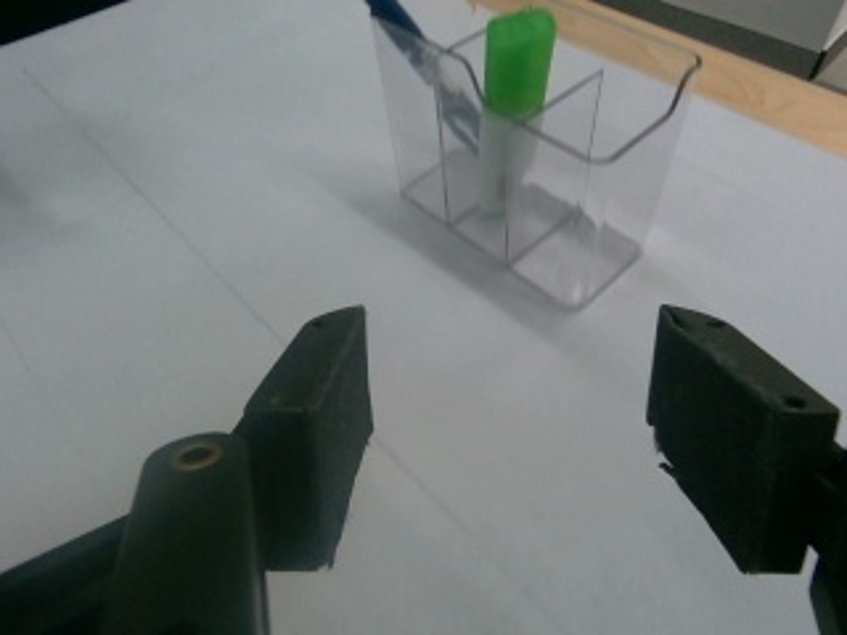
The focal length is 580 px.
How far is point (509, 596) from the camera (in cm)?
19.5
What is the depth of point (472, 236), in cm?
29.1
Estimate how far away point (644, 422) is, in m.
0.23
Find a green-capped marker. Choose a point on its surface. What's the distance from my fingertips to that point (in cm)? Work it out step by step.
Where the fingertips would meet: pixel (505, 350), depth ≈ 11.2 cm
Green-capped marker: pixel (520, 33), depth ≈ 19.7 cm
Ahead = object depth - fingertip depth = 19.7 - 11.2 = 8.5 cm
Right of the fingertips ≈ 1.2 cm
Down from the fingertips ≈ -10.4 cm
Distance = √(ahead² + right² + down²) = √(8.5² + 1.2² + (-10.4)²) = 13.5 cm
